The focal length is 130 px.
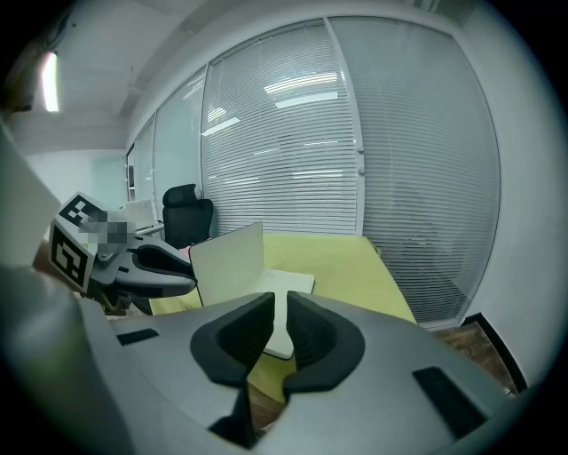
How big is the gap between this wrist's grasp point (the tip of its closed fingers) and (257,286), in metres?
0.205

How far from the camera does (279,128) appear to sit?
64.7cm

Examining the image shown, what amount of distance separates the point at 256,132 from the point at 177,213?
0.822m

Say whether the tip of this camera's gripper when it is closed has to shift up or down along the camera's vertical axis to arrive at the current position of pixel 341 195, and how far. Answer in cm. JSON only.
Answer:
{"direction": "up", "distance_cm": 20.2}

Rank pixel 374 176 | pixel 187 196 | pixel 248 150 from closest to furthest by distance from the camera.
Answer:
1. pixel 374 176
2. pixel 248 150
3. pixel 187 196

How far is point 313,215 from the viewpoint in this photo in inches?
27.18

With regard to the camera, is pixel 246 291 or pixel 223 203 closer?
pixel 246 291

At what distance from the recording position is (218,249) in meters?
0.213

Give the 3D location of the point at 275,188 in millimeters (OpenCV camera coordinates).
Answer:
(-51, -204, 730)

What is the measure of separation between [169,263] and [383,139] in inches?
34.80

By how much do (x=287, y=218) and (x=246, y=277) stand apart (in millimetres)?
499

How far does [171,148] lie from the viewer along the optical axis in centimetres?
99.1

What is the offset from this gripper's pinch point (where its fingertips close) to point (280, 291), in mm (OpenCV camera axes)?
(-3, 87, 156)

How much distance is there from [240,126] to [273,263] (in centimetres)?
85.0

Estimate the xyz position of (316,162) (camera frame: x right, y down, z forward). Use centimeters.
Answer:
(15.9, -31.8, 62.8)

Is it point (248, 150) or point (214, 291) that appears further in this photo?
point (248, 150)

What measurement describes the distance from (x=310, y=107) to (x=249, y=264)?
2.595ft

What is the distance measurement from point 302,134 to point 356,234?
1.914 ft

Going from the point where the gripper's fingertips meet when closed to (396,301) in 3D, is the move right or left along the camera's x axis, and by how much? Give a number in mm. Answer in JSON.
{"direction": "right", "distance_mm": 230}

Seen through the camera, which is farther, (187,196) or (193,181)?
(193,181)

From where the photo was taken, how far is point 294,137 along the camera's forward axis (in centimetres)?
63.4

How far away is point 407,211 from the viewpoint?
1.743 ft

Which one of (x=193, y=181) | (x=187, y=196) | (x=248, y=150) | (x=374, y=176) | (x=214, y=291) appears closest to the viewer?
(x=214, y=291)

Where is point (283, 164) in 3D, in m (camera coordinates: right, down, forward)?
(-0.006, -0.327, 0.686)

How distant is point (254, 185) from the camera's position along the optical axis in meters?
0.770

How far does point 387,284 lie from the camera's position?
0.833 ft

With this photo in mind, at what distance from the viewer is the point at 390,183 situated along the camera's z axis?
0.538 metres
